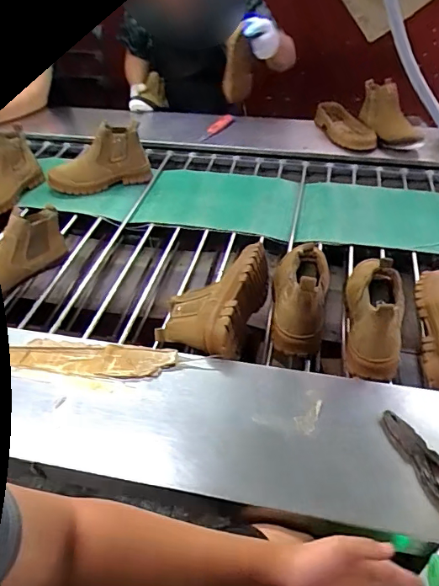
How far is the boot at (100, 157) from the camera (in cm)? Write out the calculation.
Edge pixels: (46, 180), (148, 159)
Physical size ≈ 27.2 cm
Size in pixels = √((148 - 46)² + (180 - 159)²) = 104 px
Focal length ≈ 470 px
Distance from the camera = focal length · physical size / size in pixels = 470 · 27.2 / 104 = 122.9 cm
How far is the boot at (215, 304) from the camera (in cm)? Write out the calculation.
Edge pixels: (260, 242), (209, 355)
Physical size ≈ 23.6 cm
Size in pixels = √((260 - 209)² + (355 - 242)²) = 124 px
Distance from the camera = focal length · physical size / size in pixels = 470 · 23.6 / 124 = 89.5 cm
